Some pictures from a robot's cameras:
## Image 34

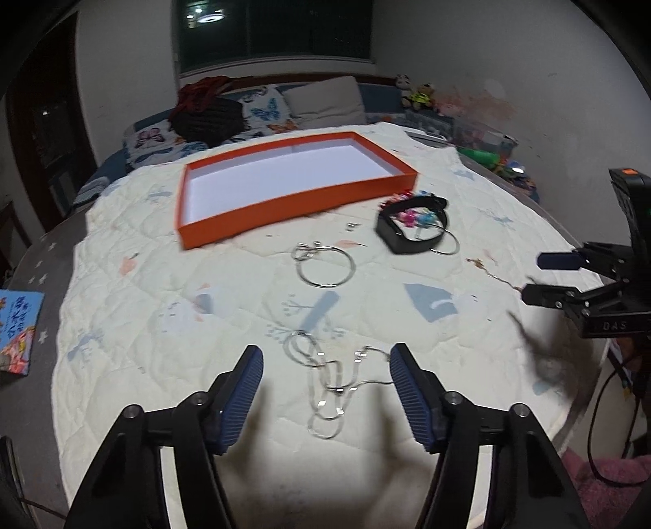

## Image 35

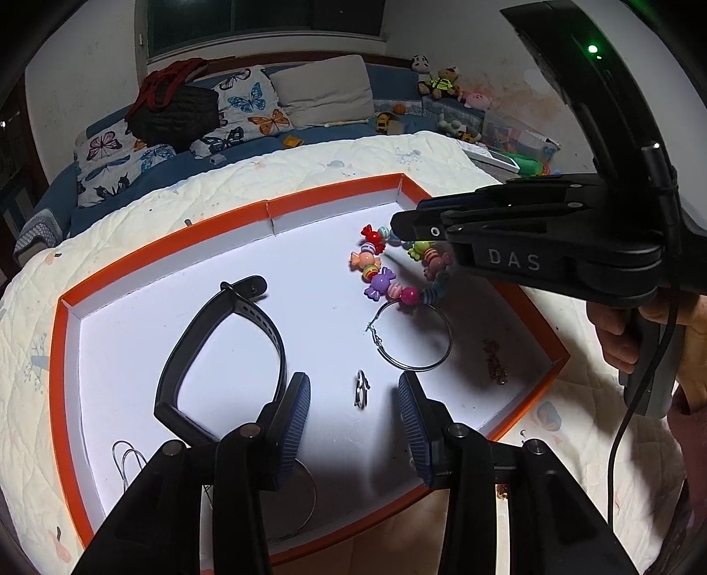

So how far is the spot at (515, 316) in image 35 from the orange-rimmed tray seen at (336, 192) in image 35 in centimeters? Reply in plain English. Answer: The Euclidean distance from the spot at (515, 316) in image 35 to the orange-rimmed tray seen at (336, 192) in image 35 measures 15.2 cm.
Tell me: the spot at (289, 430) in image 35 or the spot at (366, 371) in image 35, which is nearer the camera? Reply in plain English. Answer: Checking the spot at (289, 430) in image 35 against the spot at (366, 371) in image 35, the one with less depth is the spot at (289, 430) in image 35.
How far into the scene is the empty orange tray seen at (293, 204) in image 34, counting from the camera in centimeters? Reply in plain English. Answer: The empty orange tray seen at (293, 204) in image 34 is at a depth of 27.4 cm.
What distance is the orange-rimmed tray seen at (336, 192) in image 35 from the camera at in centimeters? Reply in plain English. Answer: In camera coordinates, the orange-rimmed tray seen at (336, 192) in image 35 has a depth of 18.9 cm.
